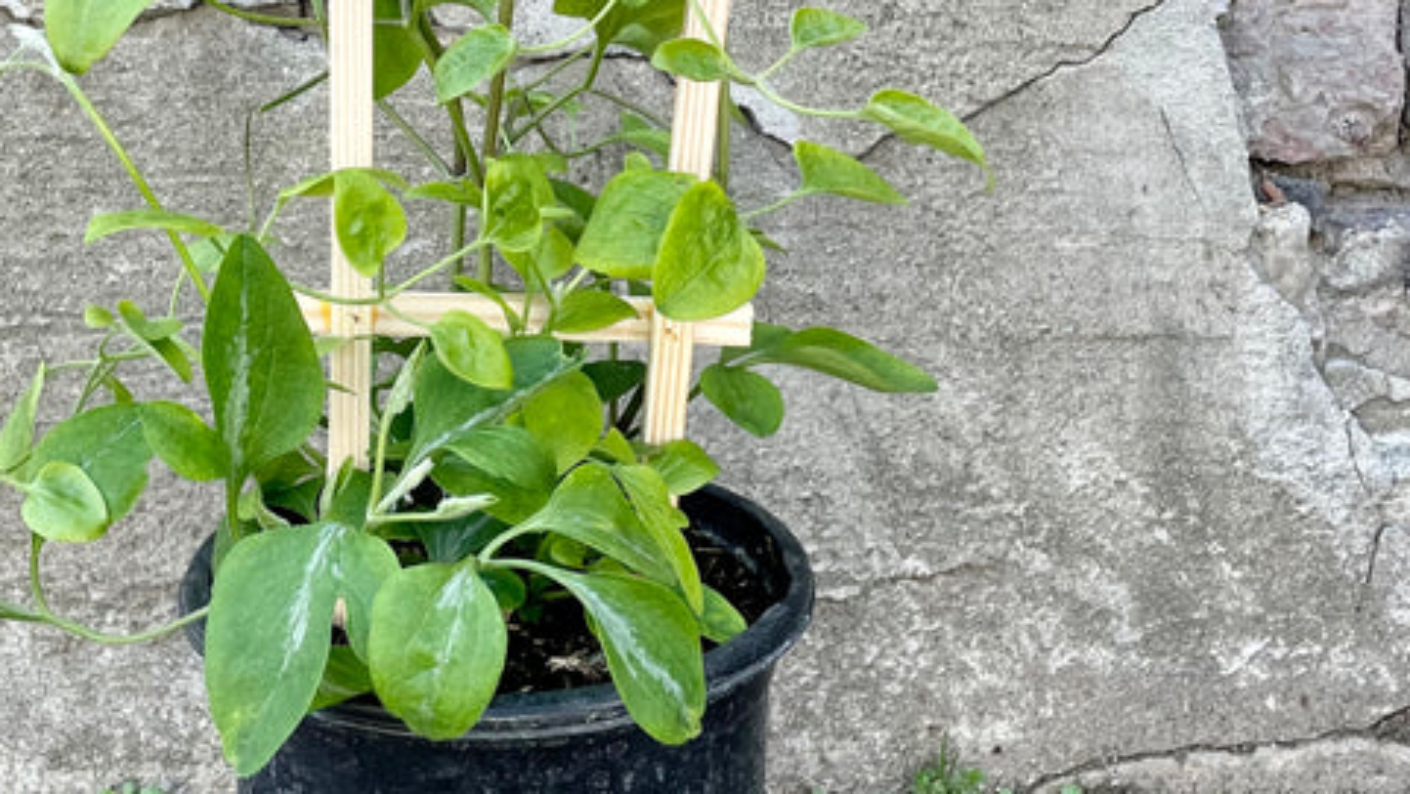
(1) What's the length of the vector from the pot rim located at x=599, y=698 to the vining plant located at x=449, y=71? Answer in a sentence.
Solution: A straight line from the pot rim located at x=599, y=698 to the vining plant located at x=449, y=71 would be 16.7cm long.
